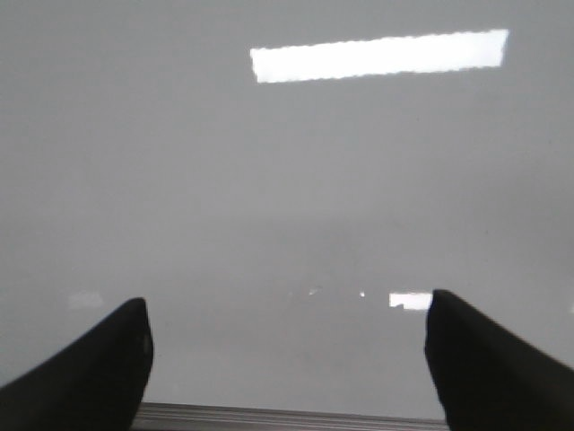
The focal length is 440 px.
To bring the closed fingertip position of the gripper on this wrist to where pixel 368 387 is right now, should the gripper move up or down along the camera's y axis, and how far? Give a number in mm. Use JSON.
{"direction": "down", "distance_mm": 94}

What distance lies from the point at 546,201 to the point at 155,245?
0.280 metres

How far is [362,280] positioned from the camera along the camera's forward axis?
1.026ft

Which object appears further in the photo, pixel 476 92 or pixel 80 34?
pixel 80 34

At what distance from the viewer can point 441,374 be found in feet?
0.358

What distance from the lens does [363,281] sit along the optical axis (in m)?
0.313

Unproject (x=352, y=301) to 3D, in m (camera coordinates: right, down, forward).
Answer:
(0.044, 0.068, 0.312)

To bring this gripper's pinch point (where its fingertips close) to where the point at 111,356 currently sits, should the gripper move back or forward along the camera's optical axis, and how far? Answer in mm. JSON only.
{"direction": "back", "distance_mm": 25}

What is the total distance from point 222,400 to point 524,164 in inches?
10.62

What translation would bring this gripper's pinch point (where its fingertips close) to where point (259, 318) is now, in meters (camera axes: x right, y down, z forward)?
(-0.023, 0.049, 0.201)

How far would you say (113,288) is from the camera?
33.2 centimetres

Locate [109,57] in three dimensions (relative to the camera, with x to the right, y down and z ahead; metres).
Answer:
(-0.138, -0.114, 0.339)

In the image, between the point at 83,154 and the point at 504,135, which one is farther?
the point at 83,154

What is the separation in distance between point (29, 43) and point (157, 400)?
29.0 centimetres

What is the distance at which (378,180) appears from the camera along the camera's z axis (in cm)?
31.6

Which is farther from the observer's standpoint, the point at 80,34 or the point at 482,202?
the point at 80,34

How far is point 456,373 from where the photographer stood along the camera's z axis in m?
0.101

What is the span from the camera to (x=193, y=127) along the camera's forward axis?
33.1 cm

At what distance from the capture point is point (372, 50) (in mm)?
321

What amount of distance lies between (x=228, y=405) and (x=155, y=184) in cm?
16.9

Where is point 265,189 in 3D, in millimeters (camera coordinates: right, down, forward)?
(-19, -12, 324)

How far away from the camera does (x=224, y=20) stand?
0.332 metres

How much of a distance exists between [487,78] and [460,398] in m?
0.271

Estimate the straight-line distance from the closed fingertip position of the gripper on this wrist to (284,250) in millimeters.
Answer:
202

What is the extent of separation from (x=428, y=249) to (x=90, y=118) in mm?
271
